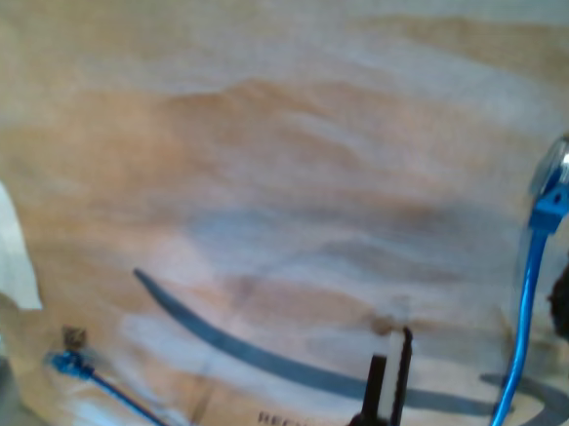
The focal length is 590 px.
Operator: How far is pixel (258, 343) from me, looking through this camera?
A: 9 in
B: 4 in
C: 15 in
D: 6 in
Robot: C
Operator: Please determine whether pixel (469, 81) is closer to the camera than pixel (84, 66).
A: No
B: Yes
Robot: B
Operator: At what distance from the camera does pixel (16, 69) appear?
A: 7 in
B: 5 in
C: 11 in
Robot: C
